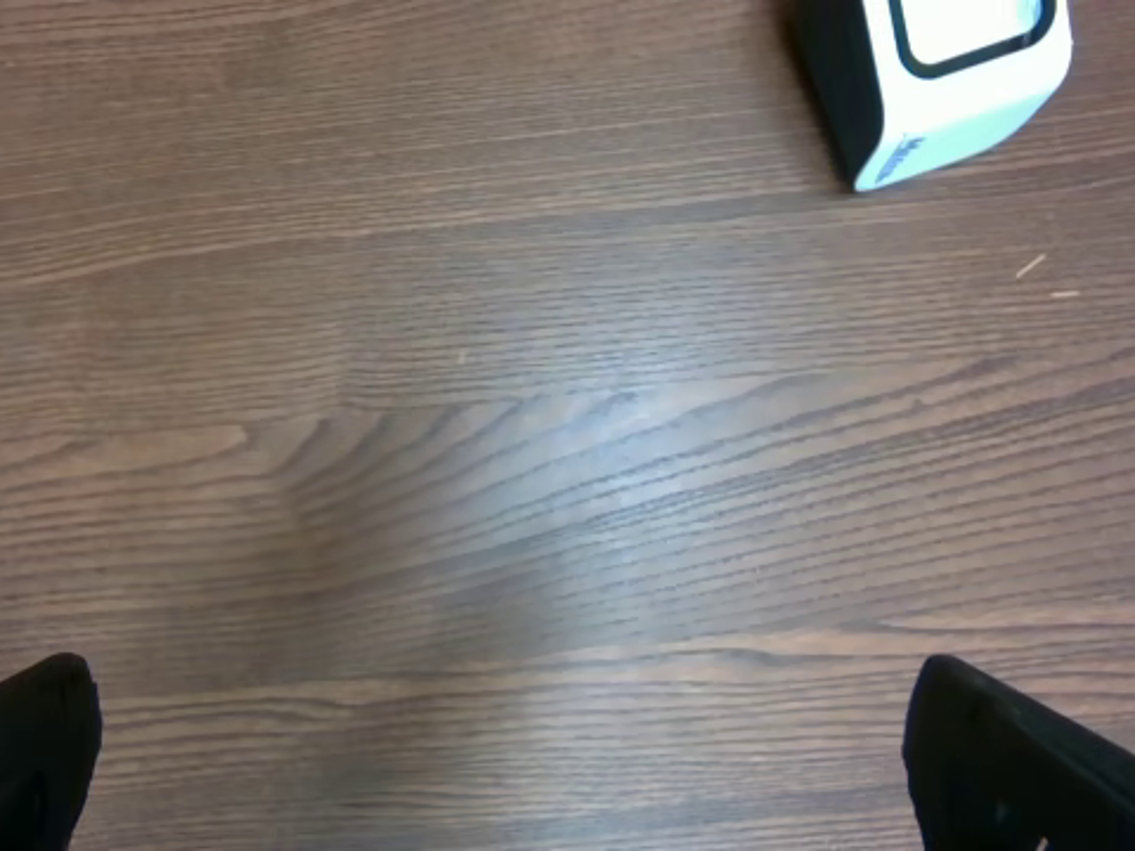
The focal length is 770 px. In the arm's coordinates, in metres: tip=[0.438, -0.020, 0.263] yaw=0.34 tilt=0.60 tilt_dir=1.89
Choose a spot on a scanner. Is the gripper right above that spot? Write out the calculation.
Scanner: pixel (937, 69)
Where the gripper would land: (479, 582)
Gap right in the image ≈ 0.190 m
Gap up in the image ≈ 0.217 m
Image right, in the arm's axes = (cos(yaw), sin(yaw)) = (cos(0.34), sin(0.34)) = (0.943, 0.333)
Image up, in the arm's axes = (-sin(yaw), cos(yaw)) = (-0.333, 0.943)
Move = gap right × image right + gap up × image up = 0.190 × (0.943, 0.333) + 0.217 × (-0.333, 0.943) = (0.107, 0.268) m
Goal = tip + move = (0.438, -0.020) + (0.107, 0.268) = (0.545, 0.248) m
Length of the move = √(0.107² + 0.268²) = 0.289 m
Lined up (within 0.02 m)? 0.289 ≥ 0.02, so no
